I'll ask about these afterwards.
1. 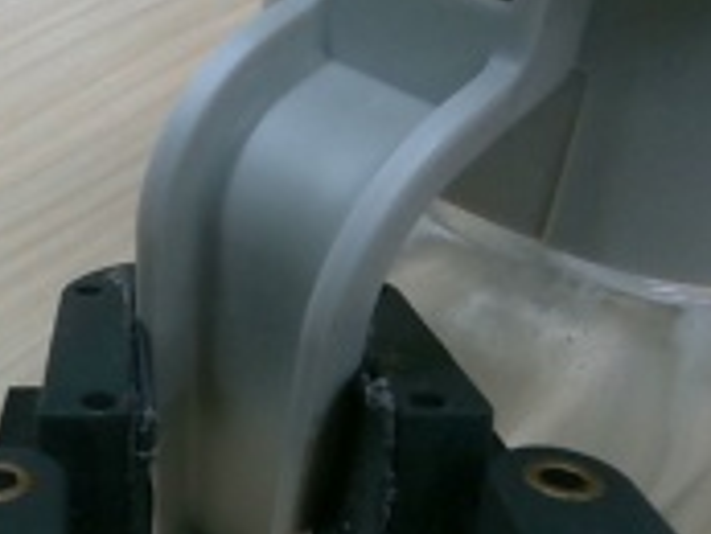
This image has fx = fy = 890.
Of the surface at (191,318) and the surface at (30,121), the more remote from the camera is the surface at (30,121).
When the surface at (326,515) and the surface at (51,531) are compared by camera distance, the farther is the surface at (326,515).
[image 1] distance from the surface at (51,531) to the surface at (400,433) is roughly 0.030 meters
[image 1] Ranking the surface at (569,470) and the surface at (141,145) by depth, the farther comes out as the surface at (141,145).
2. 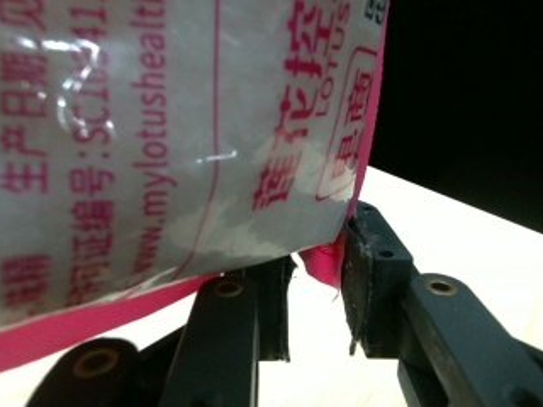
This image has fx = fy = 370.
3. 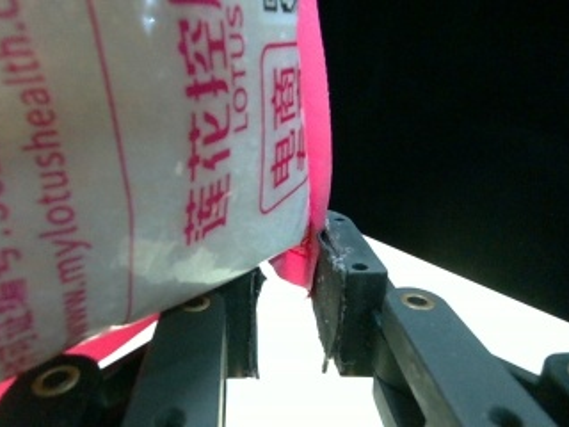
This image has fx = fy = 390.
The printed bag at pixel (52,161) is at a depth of 0.045 meters.
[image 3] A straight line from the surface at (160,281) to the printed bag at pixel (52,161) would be 0.028 meters long.
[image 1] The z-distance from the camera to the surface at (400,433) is 0.076 meters.
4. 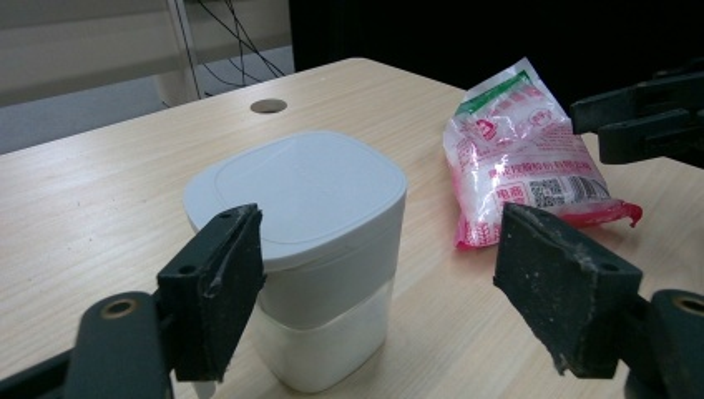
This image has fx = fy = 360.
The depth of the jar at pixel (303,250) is 0.123 meters.
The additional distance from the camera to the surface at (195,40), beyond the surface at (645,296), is 1.208 meters.
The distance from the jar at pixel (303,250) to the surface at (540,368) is 0.169 meters.
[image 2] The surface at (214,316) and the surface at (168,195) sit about 0.023 meters from each other.
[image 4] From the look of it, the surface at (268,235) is 0.128 meters from the camera.
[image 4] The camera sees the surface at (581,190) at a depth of 0.261 meters.
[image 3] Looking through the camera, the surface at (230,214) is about 0.070 meters away.
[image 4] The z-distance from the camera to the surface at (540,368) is 0.205 meters.
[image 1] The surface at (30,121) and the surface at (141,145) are 0.031 meters apart.
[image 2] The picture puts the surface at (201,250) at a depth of 0.067 meters.
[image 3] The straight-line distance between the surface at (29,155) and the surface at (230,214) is 0.035 meters.
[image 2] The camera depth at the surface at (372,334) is 0.078 meters.
